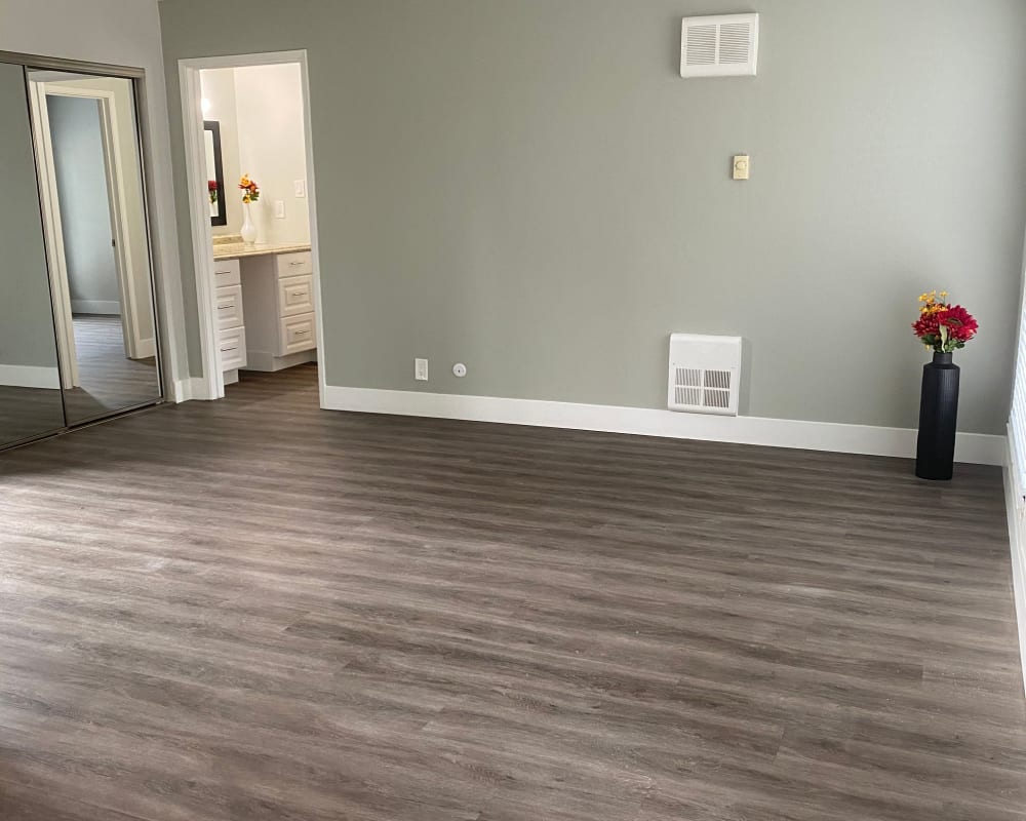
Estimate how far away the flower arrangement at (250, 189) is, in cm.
775.0
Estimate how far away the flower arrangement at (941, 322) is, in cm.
456.2
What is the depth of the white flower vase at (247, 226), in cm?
774.6
